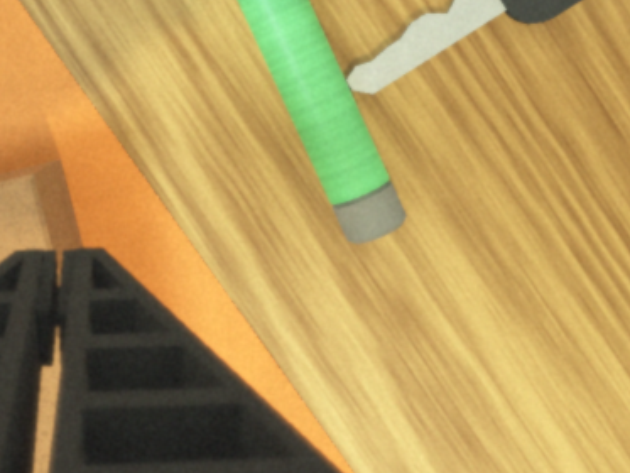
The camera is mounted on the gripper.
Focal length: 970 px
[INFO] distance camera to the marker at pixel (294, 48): 0.179 metres.
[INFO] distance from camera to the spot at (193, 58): 0.189 metres.
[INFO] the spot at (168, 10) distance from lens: 0.187 metres.
